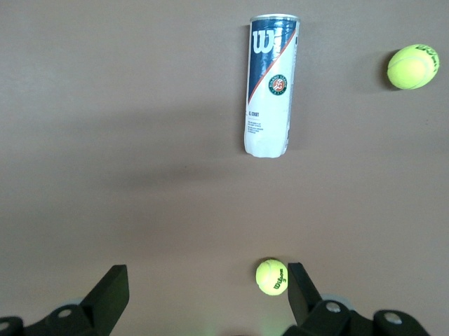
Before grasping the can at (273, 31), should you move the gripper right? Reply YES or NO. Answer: YES
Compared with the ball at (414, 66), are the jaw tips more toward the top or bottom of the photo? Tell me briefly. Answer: The jaw tips are nearer the bottom of the photo than the ball at (414, 66).
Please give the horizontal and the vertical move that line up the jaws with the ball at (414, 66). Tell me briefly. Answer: Just 29.8 centimetres to the right and 18.6 centimetres up.
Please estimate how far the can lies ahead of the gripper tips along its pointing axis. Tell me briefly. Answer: About 24.4 centimetres along the axis.
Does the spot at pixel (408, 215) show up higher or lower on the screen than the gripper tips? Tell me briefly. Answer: The spot at pixel (408, 215) is higher in the picture.
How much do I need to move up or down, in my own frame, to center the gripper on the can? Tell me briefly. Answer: Jog 22.7 centimetres up.
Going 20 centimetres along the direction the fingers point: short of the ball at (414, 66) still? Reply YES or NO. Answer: YES
